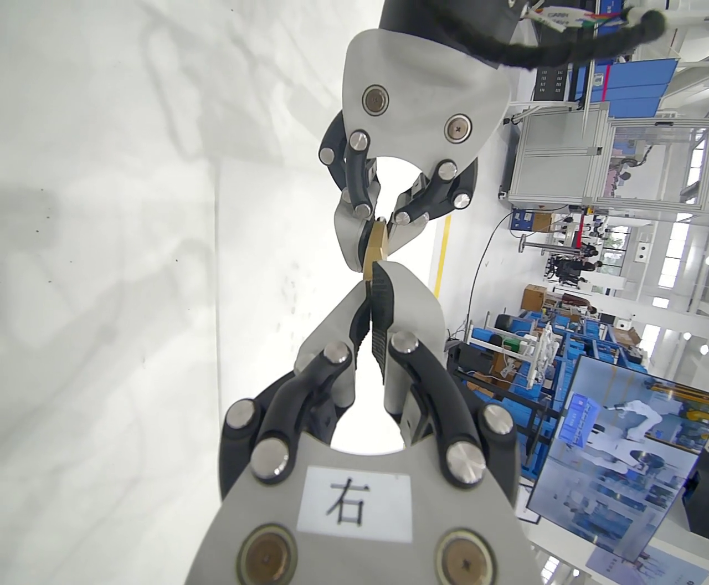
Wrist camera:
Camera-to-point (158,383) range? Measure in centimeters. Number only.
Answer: 20.3
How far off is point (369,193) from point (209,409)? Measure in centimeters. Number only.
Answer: 24.1
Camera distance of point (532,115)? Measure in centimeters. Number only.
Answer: 276.6
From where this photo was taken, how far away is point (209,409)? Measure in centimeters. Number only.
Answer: 23.8
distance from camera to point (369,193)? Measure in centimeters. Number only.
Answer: 13.8
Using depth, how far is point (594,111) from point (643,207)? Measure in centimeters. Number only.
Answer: 105.1
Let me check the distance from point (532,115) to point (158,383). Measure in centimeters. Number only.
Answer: 380.6
